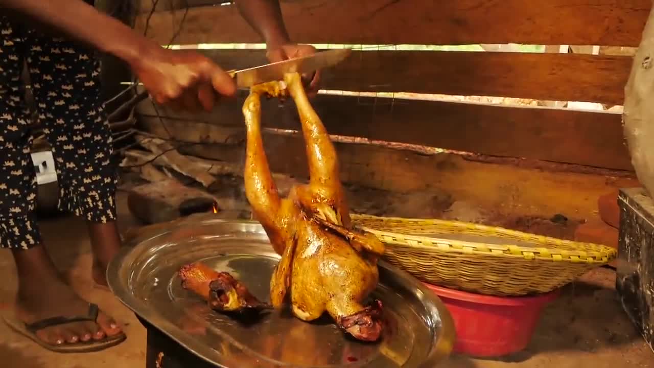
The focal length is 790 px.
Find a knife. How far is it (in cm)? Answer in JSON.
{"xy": [284, 68], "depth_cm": 129.1}
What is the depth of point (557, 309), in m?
1.685
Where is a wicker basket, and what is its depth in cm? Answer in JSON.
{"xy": [483, 256], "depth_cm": 135.9}
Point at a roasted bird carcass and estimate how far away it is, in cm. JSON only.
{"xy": [313, 226], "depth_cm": 120.5}
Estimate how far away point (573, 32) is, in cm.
183.0
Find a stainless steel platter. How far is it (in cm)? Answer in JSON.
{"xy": [275, 328], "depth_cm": 114.3}
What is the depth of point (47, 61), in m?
1.582
